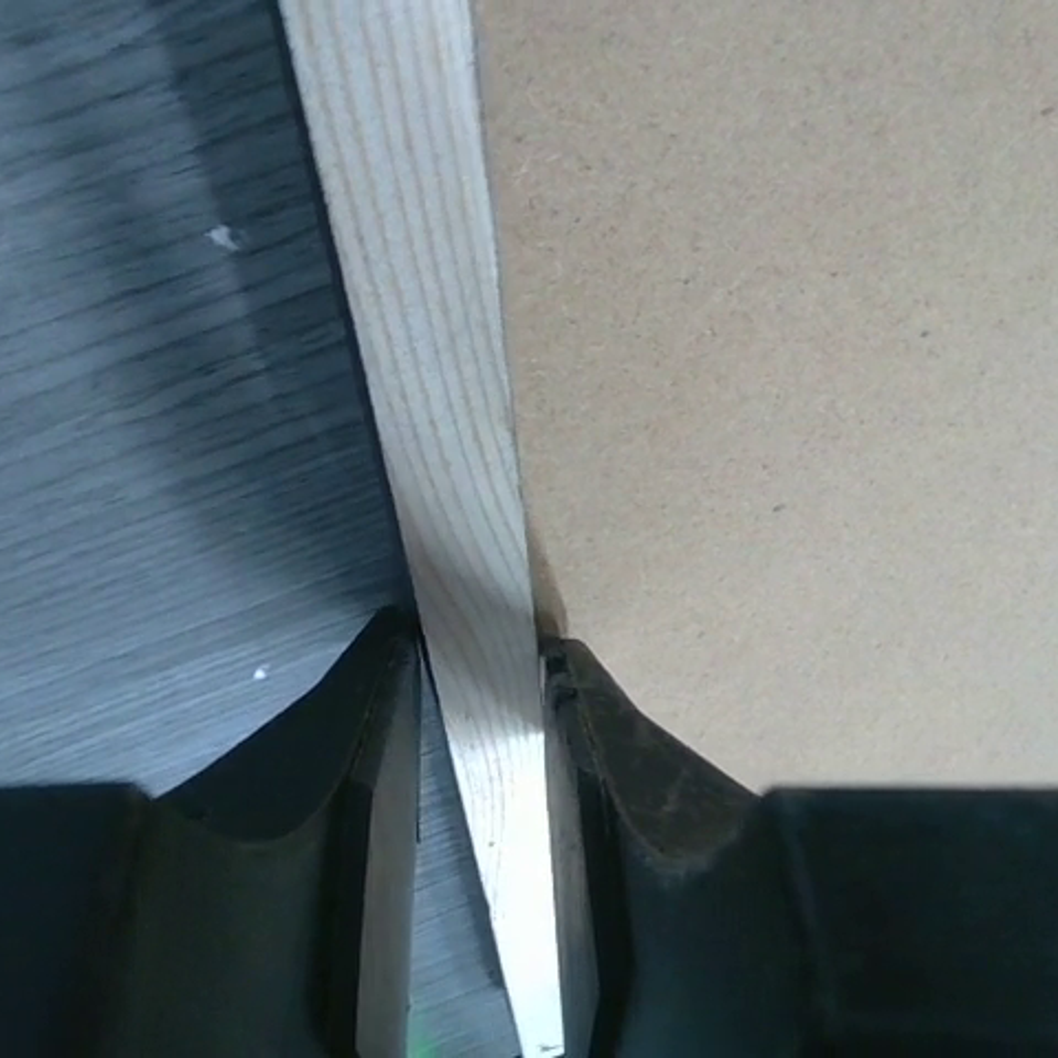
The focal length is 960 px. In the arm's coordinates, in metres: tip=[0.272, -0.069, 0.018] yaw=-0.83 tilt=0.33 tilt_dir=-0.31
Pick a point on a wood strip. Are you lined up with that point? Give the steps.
Wood strip: pixel (378, 54)
Where the gripper would land: (490, 647)
Error right in the picture ≈ -0.010 m
Error up in the picture ≈ 0.085 m
Picture right, in the arm's axes = (cos(yaw), sin(yaw)) = (cos(-0.83), sin(-0.83)) = (0.675, -0.738)
Picture up, in the arm's axes = (-sin(yaw), cos(yaw)) = (0.738, 0.675)
Move = error right · picture right + error up · picture up = -0.010 · (0.675, -0.738) + 0.085 · (0.738, 0.675) = (0.056, 0.065) m
New position = tip + move = (0.272, -0.069) + (0.056, 0.065) = (0.328, -0.004) m
Distance to move = √(0.056² + 0.065²) = 0.086 m
Lined up (within 0.02 m)? 0.086 ≥ 0.02, so no
